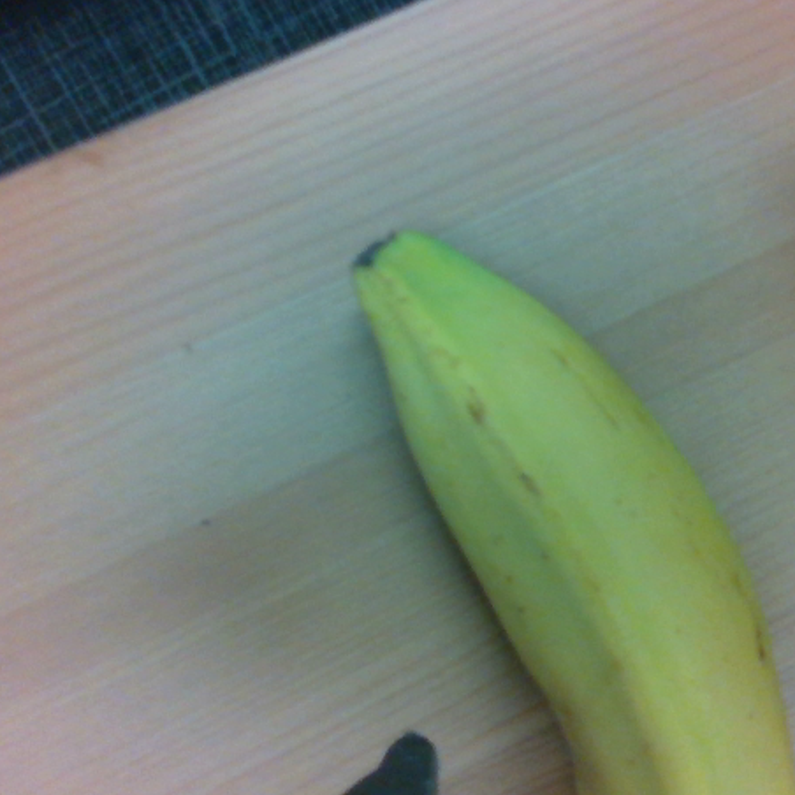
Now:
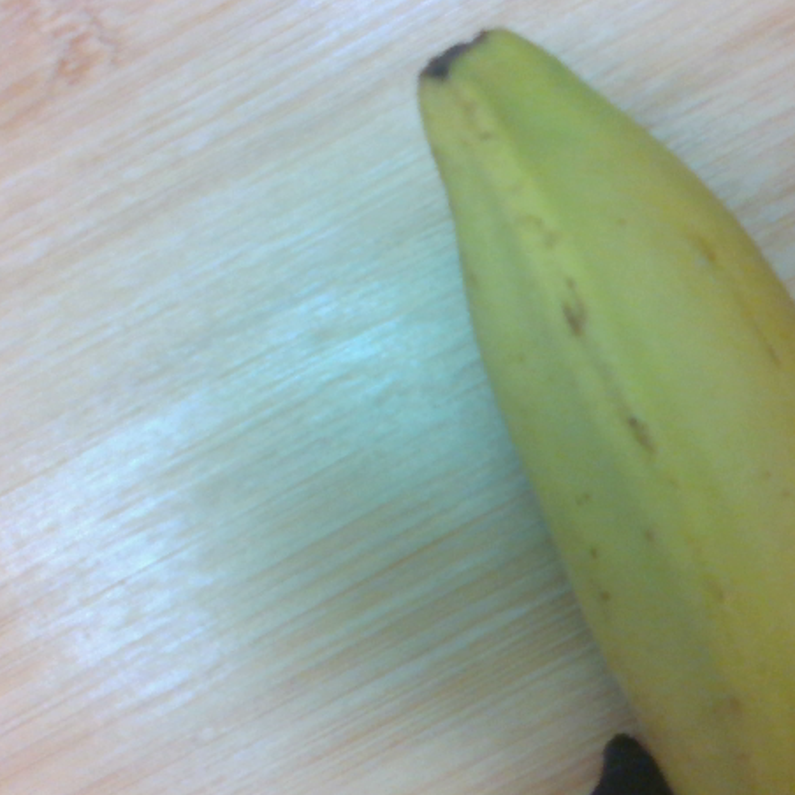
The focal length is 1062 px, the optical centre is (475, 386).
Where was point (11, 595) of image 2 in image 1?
out of view
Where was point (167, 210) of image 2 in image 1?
out of view
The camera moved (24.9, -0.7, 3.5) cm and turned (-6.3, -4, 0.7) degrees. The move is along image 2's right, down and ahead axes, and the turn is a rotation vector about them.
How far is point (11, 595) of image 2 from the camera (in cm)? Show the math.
Same point in image 1: out of view, so can't triangulate
Depth: about 11.8 cm
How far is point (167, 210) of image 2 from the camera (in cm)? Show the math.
Same point in image 1: out of view, so can't triangulate
Depth: about 11.6 cm
